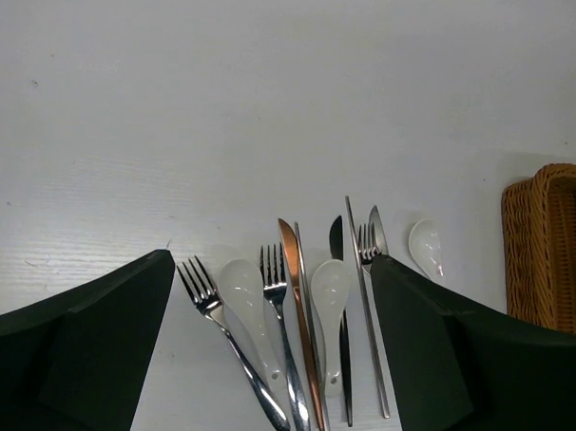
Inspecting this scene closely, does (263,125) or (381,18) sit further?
(381,18)

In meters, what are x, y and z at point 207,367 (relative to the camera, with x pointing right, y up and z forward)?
(-0.074, -0.141, 0.342)

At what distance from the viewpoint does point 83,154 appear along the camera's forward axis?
1.131 ft

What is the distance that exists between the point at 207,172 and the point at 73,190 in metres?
0.12

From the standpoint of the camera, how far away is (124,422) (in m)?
0.11

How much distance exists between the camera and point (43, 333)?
0.237ft

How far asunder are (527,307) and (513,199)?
0.12 metres

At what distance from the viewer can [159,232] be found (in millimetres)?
351

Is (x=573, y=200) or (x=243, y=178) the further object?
(x=573, y=200)

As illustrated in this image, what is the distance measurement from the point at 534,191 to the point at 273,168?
28.8cm

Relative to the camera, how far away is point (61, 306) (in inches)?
3.46

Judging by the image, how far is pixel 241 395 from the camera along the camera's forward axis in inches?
13.63

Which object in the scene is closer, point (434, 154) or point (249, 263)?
point (249, 263)

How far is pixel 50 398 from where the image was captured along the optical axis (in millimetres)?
74

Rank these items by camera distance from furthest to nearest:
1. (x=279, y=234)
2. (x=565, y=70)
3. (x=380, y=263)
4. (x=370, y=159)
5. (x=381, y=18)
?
(x=565, y=70)
(x=381, y=18)
(x=370, y=159)
(x=279, y=234)
(x=380, y=263)

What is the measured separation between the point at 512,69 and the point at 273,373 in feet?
1.65

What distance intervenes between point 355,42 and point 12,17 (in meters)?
0.36

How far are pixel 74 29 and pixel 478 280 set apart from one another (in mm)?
511

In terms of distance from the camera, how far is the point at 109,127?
1.166 feet

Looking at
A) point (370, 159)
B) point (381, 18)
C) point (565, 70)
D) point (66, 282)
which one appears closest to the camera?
point (66, 282)

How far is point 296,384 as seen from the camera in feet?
1.18

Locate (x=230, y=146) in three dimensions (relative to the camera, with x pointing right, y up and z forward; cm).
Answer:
(-5.9, 7.1, 38.5)

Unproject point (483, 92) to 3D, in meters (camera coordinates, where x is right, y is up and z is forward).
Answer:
(0.257, 0.162, 0.491)
